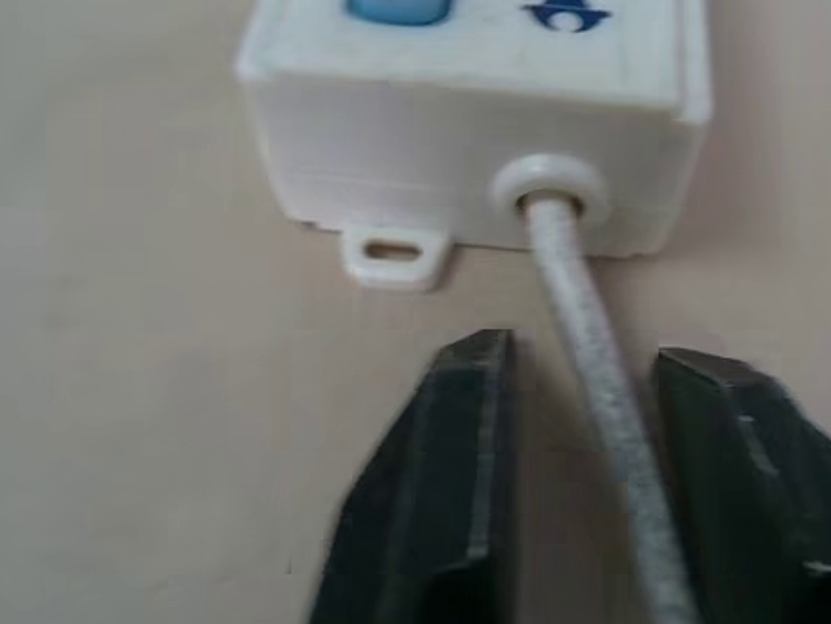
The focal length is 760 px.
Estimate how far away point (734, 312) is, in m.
0.123
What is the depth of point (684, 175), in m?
0.111
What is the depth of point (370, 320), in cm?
11.9
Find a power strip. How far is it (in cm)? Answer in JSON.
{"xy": [473, 39], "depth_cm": 10.6}
